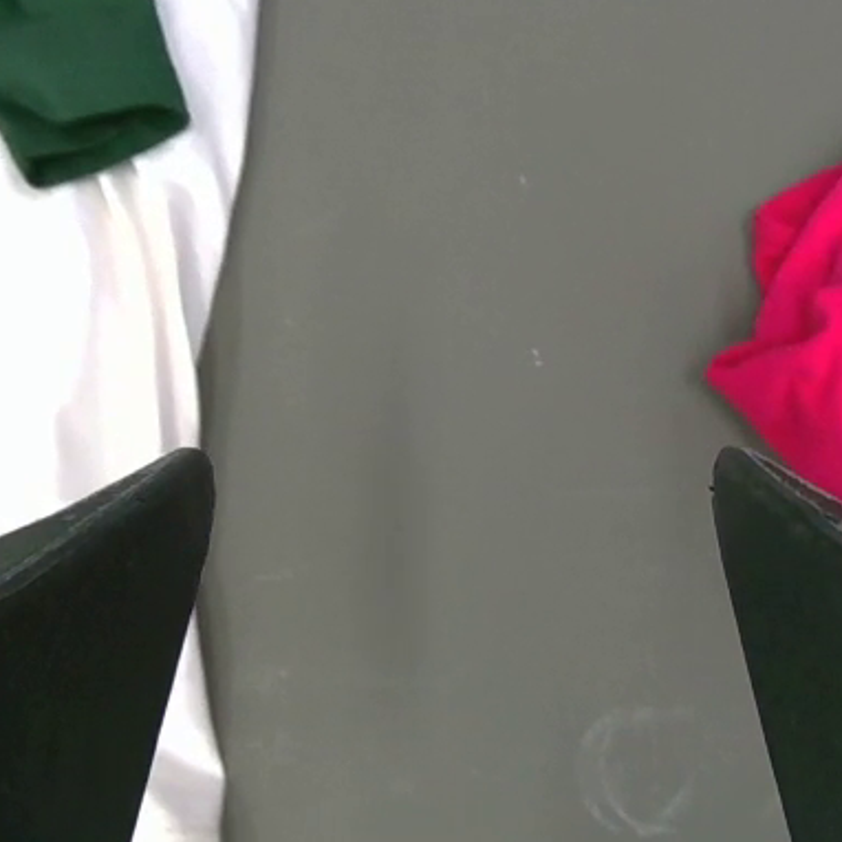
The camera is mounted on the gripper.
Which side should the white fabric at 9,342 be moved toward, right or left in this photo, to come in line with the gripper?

right

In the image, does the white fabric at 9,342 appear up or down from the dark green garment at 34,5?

down

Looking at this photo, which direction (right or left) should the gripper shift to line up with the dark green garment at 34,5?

left

